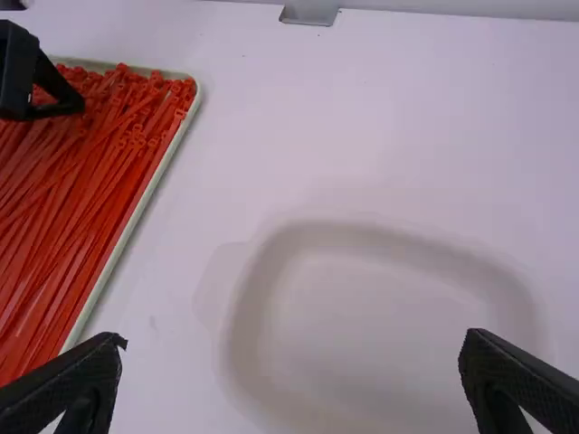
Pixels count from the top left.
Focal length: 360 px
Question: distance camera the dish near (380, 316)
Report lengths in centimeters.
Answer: Approximately 25.1 centimetres

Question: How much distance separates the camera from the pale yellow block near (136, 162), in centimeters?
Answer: Pale yellow block not visible

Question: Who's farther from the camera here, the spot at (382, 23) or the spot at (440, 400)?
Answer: The spot at (382, 23)

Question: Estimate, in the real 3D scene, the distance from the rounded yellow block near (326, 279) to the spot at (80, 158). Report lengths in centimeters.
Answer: Not visible

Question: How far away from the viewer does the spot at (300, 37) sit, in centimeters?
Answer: Approximately 38.9 centimetres

